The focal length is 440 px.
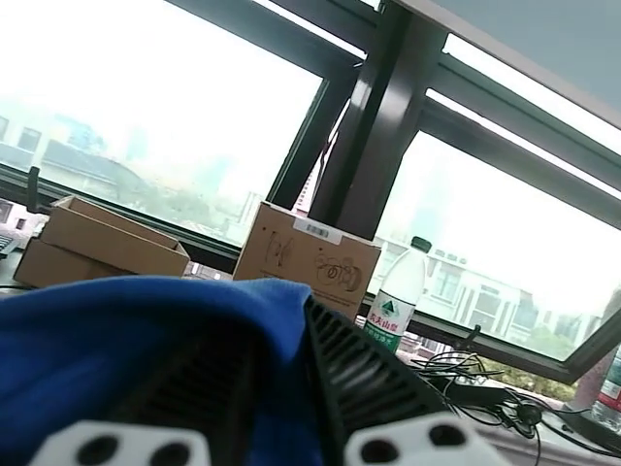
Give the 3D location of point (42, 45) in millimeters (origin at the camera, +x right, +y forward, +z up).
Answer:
(-424, 711, 292)

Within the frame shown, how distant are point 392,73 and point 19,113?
60.4 cm

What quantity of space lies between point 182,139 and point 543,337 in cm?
84.1

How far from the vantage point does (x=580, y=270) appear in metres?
0.933

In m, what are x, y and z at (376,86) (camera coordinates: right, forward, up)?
(0.107, 0.661, 0.208)

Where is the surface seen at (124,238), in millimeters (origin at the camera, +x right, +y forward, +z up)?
(-227, 555, -15)

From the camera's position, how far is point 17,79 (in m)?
0.717

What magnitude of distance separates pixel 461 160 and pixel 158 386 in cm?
83.4

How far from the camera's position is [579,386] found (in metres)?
0.933

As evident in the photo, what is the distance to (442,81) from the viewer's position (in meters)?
0.726

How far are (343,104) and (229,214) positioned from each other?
27.9cm

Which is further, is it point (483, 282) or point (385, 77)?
point (483, 282)

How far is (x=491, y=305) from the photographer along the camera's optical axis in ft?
3.011

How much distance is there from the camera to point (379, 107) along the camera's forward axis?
0.663 metres

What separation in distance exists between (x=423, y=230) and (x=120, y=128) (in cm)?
58.4

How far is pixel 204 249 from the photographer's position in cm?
75.5

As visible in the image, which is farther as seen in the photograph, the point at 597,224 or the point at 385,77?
the point at 597,224

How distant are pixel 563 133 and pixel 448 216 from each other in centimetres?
23.9

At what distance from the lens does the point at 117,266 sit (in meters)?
0.556

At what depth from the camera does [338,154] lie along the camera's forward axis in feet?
2.225
